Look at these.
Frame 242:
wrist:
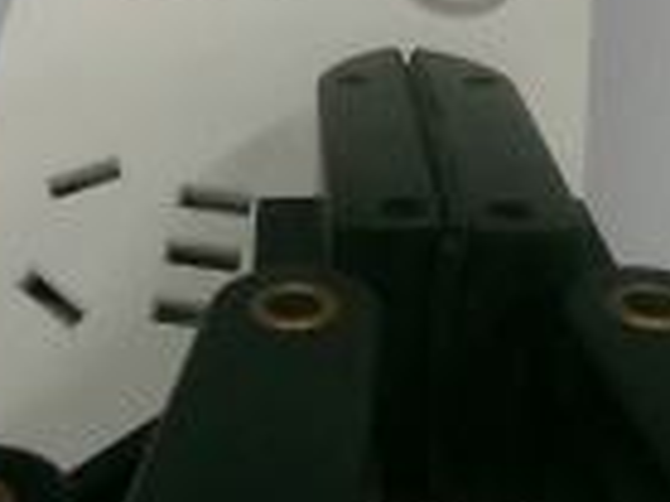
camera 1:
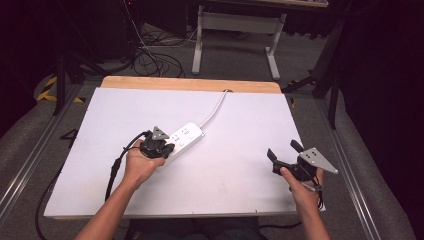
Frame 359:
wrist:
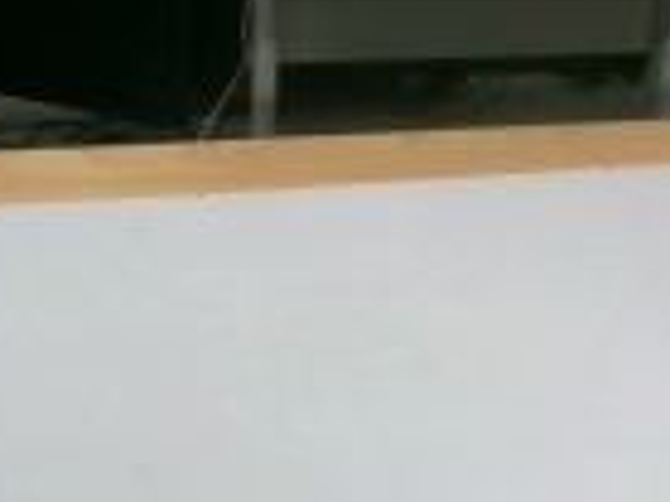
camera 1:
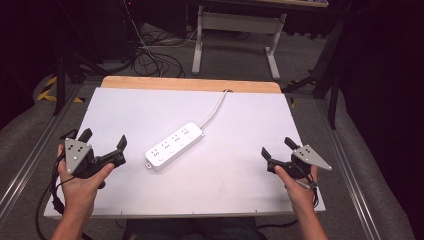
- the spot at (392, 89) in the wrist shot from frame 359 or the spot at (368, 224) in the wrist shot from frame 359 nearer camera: spot at (368, 224) in the wrist shot from frame 359
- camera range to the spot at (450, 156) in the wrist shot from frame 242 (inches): 3.5
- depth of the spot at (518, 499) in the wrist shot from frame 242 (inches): 3.4
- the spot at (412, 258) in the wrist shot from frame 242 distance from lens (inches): 3.2
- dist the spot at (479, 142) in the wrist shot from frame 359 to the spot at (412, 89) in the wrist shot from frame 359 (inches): 62.7
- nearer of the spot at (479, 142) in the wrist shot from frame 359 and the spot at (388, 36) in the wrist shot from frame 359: spot at (479, 142) in the wrist shot from frame 359
